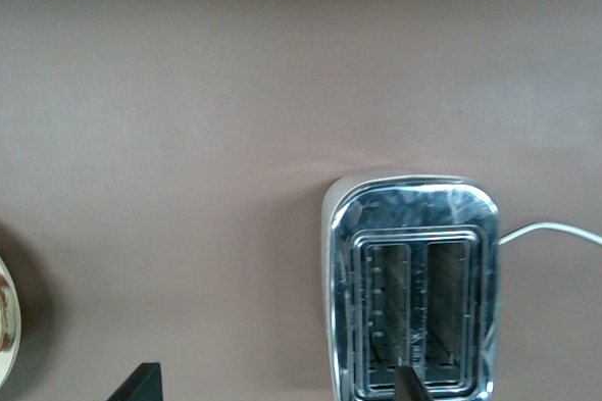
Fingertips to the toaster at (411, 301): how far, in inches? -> 8.6 inches
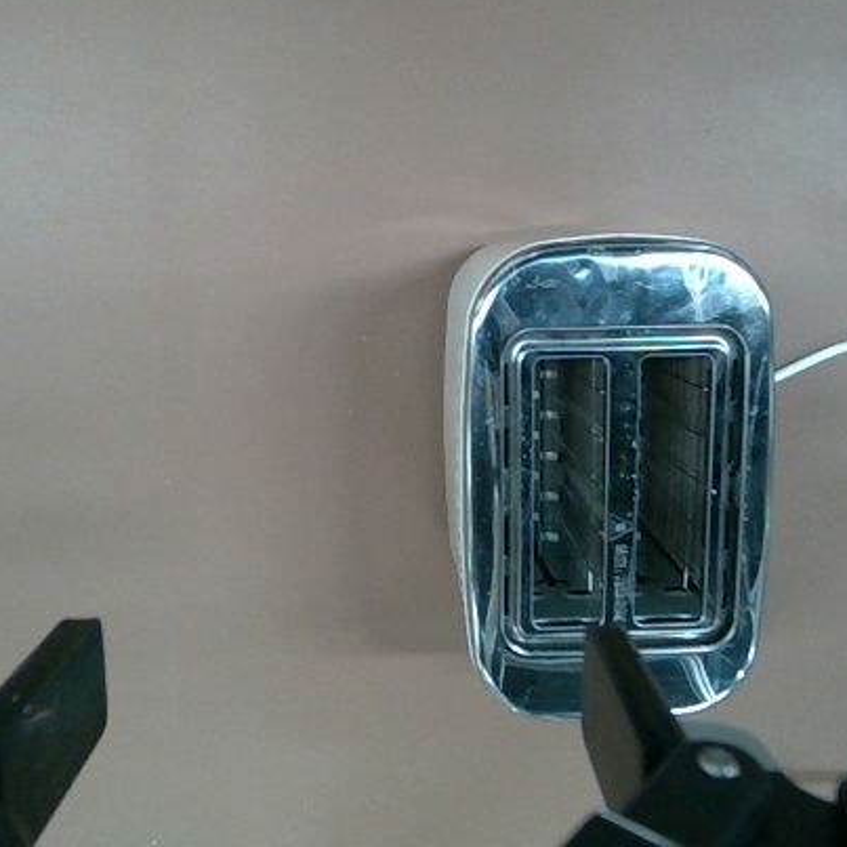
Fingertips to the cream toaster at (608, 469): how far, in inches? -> 10.4 inches
